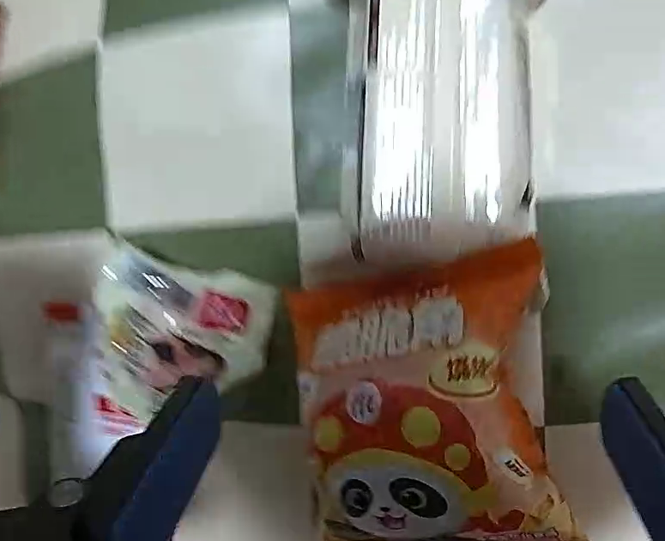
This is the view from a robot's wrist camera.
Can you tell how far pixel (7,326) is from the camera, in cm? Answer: It's about 20.6 cm away.
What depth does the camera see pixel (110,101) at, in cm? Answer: That's 18.3 cm.
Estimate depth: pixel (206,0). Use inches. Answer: The depth is 6.8 in.
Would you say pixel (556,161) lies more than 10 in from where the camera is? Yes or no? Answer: No
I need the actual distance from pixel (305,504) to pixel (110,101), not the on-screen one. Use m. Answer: I get 0.162 m.
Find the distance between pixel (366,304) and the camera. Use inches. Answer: That's 5.7 in.
